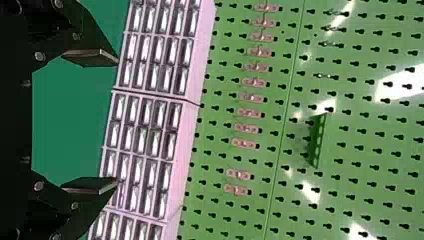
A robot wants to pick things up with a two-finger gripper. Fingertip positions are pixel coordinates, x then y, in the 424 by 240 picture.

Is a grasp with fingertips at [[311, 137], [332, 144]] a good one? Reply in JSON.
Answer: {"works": true}

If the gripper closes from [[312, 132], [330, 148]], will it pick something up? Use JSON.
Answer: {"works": true}

